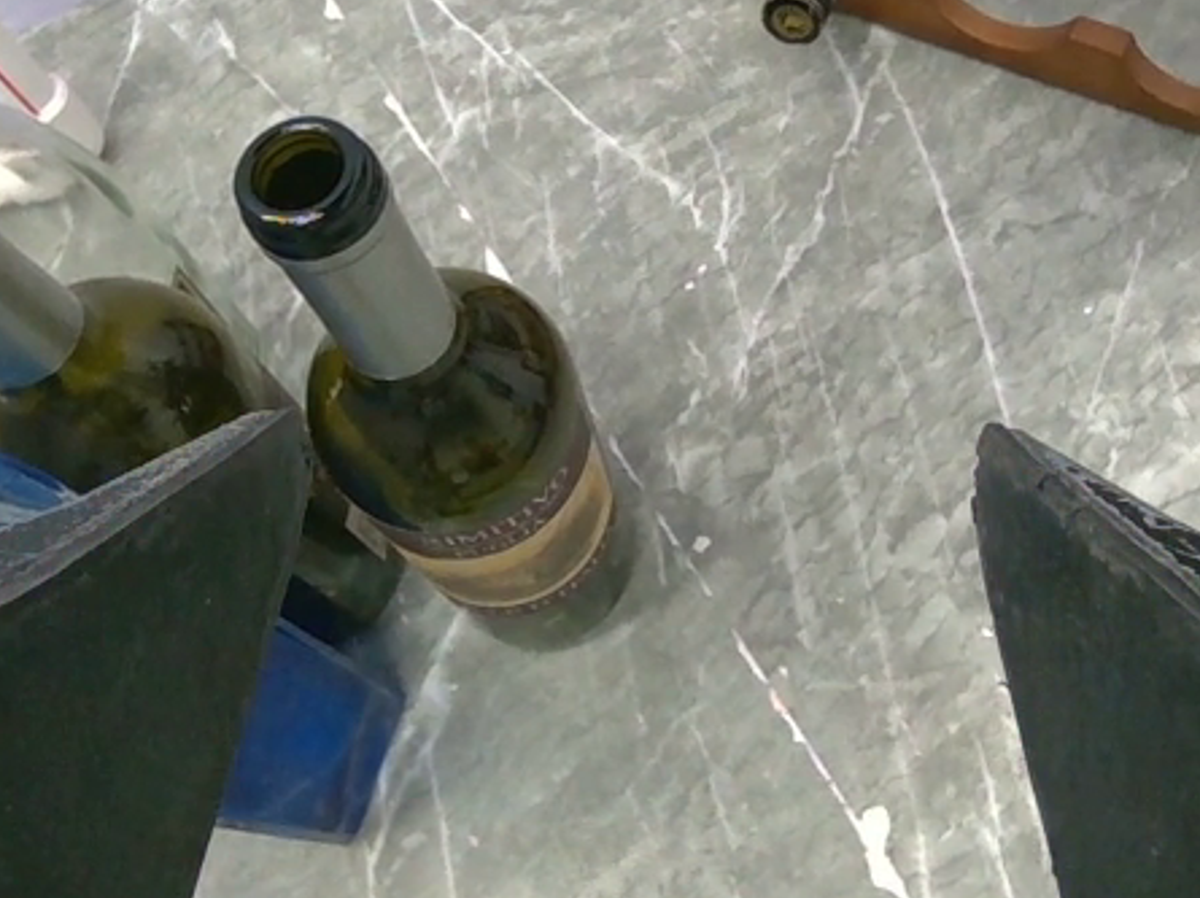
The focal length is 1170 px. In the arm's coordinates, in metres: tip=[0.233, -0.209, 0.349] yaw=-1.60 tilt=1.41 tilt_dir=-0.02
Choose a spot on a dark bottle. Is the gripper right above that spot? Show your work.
Dark bottle: pixel (111, 368)
Going straight down, the gripper lands at: (701, 798)
Gap right in the image: about -0.146 m
Gap up in the image: about 0.076 m
Image right, in the arm's axes = (cos(yaw), sin(yaw)) = (cos(-1.60), sin(-1.60)) = (-0.029, -1.000)
Image up, in the arm's axes = (-sin(yaw), cos(yaw)) = (1.000, -0.029)
Move = gap right * image right + gap up * image up = -0.146 * (-0.029, -1.000) + 0.076 * (1.000, -0.029) = (0.080, 0.144) m
New position = tip + move = (0.233, -0.209) + (0.080, 0.144) = (0.313, -0.065) m
Length of the move = sqrt(0.080^2 + 0.144^2) = 0.165 m
Lined up (within 0.02 m)? 0.165 >= 0.02, so no
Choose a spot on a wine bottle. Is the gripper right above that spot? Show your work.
Wine bottle: pixel (446, 397)
Going straight down, the gripper lands at: (701, 798)
Gap right in the image: about -0.059 m
Gap up in the image: about 0.068 m
Image right, in the arm's axes = (cos(yaw), sin(yaw)) = (cos(-1.60), sin(-1.60)) = (-0.029, -1.000)
Image up, in the arm's axes = (-sin(yaw), cos(yaw)) = (1.000, -0.029)
Move = gap right * image right + gap up * image up = -0.059 * (-0.029, -1.000) + 0.068 * (1.000, -0.029) = (0.070, 0.057) m
New position = tip + move = (0.233, -0.209) + (0.070, 0.057) = (0.303, -0.152) m
Length of the move = sqrt(0.070^2 + 0.057^2) = 0.090 m
Lined up (within 0.02 m)? 0.090 >= 0.02, so no
